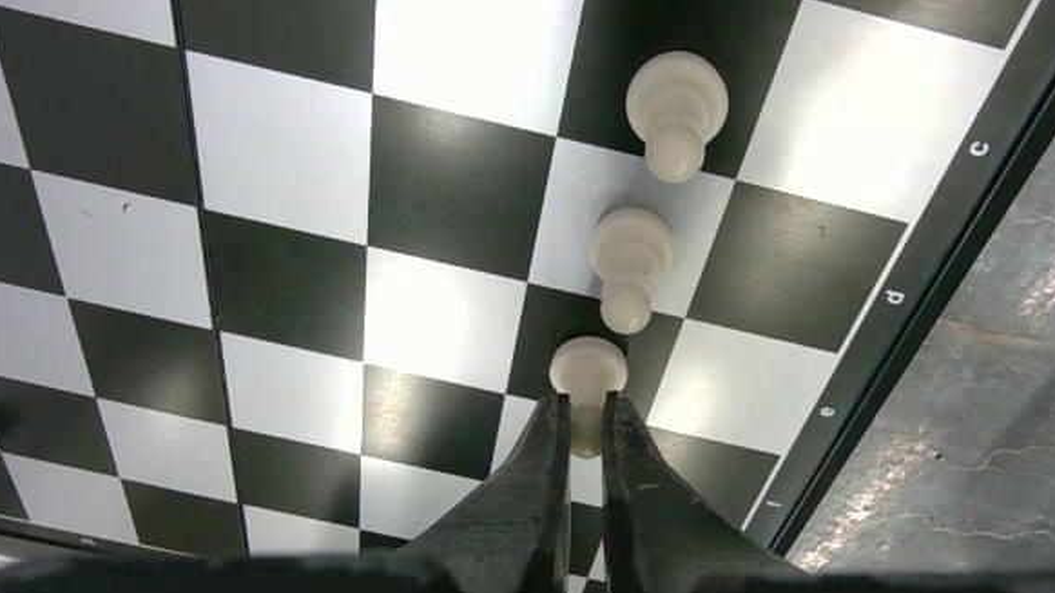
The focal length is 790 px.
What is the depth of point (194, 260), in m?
0.157
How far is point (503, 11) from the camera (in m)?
0.120
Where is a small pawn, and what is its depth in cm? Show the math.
Position in the image: (678, 97)
Edges: (646, 162), (700, 58)
Span in pixels = √((700 - 646)² + (162 - 58)²) = 117 px
Physical span ≈ 1.8 cm
Distance = focal length · physical span / span in pixels = 790 · 1.8 / 117 = 12.2 cm
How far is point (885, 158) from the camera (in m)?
0.129
